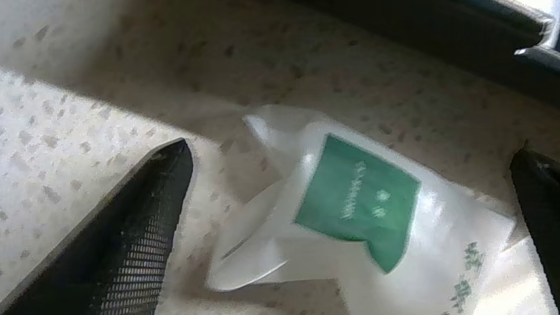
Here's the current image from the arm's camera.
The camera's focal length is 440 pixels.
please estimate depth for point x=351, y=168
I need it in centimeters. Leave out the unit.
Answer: 10.3
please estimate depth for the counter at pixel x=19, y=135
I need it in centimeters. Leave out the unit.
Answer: 13.1
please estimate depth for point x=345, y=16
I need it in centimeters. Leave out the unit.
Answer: 13.1
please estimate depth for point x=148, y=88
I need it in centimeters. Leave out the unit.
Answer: 13.2
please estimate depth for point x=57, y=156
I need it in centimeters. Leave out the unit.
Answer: 13.2
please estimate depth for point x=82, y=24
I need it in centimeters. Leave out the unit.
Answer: 13.0
